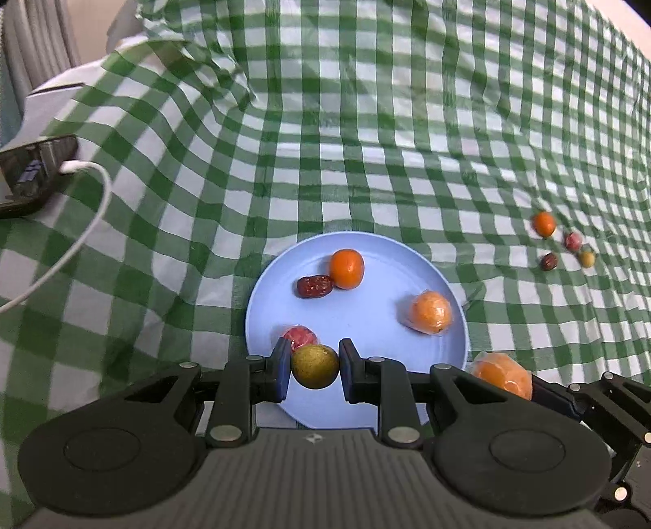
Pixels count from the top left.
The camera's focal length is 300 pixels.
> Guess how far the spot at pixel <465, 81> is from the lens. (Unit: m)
0.408 meters
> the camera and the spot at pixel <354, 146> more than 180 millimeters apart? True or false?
True
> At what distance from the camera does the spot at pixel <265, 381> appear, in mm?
94 millimeters
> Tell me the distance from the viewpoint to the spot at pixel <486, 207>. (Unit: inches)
14.8 inches
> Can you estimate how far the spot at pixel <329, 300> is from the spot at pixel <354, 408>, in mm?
103 millimeters
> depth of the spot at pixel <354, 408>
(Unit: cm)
22.9 centimeters
